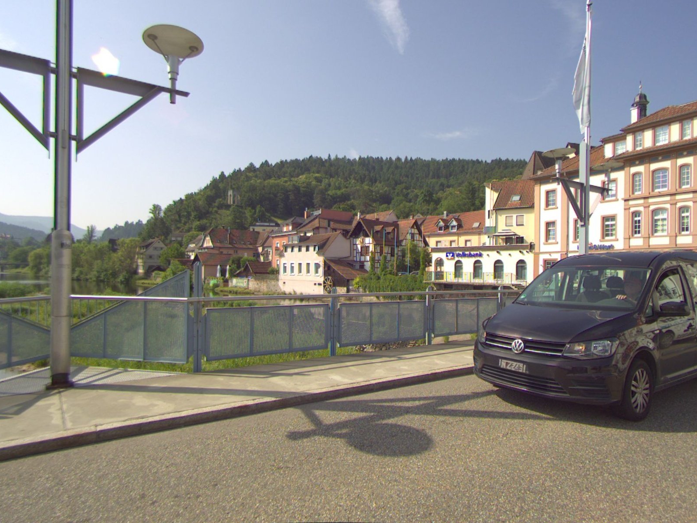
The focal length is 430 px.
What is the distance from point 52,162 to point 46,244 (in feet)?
3.12

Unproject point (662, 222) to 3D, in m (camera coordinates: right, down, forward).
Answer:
(23.56, -2.83, 32.96)

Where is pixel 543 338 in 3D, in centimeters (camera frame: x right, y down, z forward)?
(226, 86, 505)

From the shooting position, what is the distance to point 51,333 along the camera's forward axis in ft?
16.3

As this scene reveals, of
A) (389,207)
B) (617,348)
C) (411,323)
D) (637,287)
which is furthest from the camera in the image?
(389,207)

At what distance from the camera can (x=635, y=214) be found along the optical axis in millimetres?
34588

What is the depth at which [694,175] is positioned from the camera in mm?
31401

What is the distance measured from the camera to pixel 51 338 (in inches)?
194

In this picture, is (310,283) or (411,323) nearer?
(411,323)

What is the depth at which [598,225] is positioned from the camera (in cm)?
3775

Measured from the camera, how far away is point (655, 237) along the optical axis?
33257 mm

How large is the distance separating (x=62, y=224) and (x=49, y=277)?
63 cm

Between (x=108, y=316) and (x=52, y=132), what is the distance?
2460mm

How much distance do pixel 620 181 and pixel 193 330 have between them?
38.8m

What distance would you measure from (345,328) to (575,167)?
876cm

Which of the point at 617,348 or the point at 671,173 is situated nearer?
the point at 617,348

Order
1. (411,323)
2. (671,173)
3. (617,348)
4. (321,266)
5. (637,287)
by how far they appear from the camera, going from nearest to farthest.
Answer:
(617,348)
(637,287)
(411,323)
(671,173)
(321,266)

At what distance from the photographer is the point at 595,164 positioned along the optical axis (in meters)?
13.1

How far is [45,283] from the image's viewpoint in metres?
4.91

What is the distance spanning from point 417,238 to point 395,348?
4663 centimetres

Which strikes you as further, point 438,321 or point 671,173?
point 671,173

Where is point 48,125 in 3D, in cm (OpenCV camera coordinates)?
(-354, -155, 498)

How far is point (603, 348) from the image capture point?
4744 millimetres
